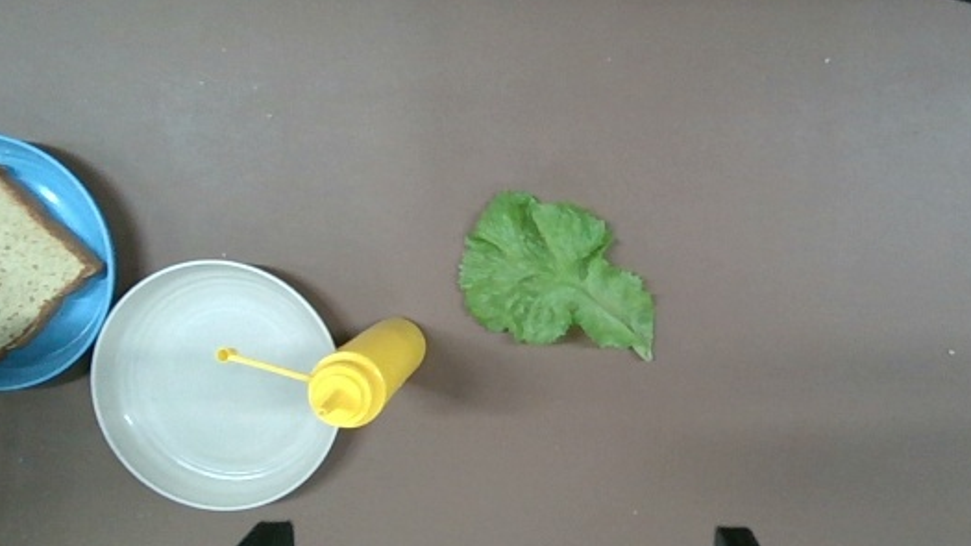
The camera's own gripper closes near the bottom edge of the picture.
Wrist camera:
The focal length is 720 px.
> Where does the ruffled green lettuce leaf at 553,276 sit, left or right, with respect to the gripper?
My answer: right.
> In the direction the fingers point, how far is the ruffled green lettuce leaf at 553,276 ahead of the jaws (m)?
Close to 0.391 meters.
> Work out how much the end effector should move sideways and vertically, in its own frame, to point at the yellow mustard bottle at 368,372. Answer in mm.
Shift 101 millimeters to the left and 26 millimeters down.
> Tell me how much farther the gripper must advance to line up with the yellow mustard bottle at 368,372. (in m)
Roughly 0.269 meters ahead of the tips.
